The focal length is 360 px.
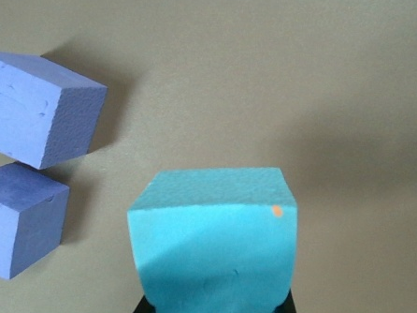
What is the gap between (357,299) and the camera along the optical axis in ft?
0.912

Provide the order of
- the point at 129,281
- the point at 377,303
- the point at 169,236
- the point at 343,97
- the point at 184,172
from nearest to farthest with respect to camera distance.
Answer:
the point at 169,236 → the point at 184,172 → the point at 343,97 → the point at 377,303 → the point at 129,281

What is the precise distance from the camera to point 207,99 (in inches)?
10.87

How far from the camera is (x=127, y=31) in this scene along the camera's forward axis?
0.281 metres

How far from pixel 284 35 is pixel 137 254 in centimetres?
19.0

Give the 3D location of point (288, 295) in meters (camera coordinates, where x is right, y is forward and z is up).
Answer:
(0.031, 0.138, -0.055)

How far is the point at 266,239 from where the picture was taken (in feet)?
0.399

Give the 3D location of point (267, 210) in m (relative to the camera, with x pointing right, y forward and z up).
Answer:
(0.020, 0.119, -0.018)

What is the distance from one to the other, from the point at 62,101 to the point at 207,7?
11.9 cm

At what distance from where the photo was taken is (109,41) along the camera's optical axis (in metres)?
0.286

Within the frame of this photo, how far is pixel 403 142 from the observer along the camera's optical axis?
247 millimetres

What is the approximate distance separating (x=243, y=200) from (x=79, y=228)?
0.242 m

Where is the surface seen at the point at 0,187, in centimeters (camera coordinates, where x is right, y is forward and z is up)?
(-15.7, 28.7, -2.3)

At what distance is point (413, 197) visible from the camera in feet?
0.829

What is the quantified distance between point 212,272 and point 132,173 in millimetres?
190

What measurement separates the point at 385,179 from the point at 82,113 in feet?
0.745

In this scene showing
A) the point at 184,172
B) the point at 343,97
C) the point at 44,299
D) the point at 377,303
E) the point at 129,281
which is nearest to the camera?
the point at 184,172

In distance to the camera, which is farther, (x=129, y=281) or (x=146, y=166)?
(x=129, y=281)

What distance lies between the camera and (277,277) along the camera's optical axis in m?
0.125

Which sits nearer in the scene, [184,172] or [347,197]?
[184,172]

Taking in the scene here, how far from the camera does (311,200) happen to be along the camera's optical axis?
0.891 ft

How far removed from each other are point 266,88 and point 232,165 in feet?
0.206

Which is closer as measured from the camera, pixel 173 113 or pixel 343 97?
pixel 343 97
